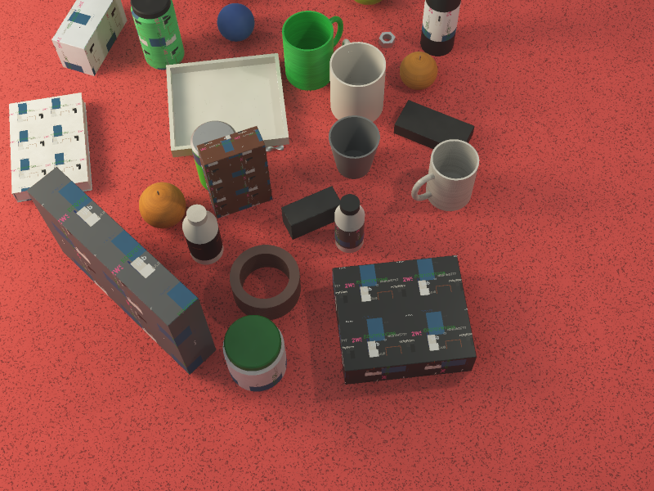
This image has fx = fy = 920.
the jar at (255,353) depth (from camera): 1.29 m
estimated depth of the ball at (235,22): 1.61 m
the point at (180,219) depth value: 1.47 m
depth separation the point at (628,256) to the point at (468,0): 0.24 m
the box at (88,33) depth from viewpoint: 1.58 m
